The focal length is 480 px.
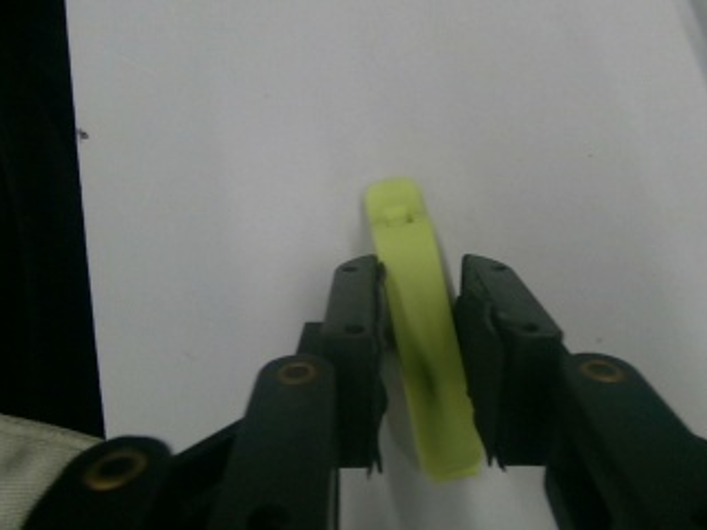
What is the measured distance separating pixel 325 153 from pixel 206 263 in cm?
4.0

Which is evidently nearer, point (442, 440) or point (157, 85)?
point (442, 440)

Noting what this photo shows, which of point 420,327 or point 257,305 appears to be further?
point 257,305

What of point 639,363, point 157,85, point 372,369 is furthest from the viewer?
point 157,85

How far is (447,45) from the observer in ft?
0.406

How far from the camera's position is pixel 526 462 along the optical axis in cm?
7.4

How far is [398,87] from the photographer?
0.122 meters

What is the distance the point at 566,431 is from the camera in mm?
63

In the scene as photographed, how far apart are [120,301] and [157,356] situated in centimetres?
1.6

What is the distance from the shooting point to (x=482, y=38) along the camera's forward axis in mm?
124

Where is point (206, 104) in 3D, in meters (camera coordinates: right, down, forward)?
(-0.038, -0.041, 0.125)

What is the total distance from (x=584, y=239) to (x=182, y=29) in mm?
117

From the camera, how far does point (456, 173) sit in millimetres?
117

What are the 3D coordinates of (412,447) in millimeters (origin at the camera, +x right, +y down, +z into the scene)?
(13, 41, 107)

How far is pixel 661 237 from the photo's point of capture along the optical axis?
0.111m

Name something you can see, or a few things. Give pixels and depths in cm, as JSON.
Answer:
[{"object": "table", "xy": [595, 166], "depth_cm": 11.5}, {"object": "yellow-green clip", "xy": [420, 321], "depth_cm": 9.1}]

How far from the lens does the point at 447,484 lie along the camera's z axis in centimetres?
10.5

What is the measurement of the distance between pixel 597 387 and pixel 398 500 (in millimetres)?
61
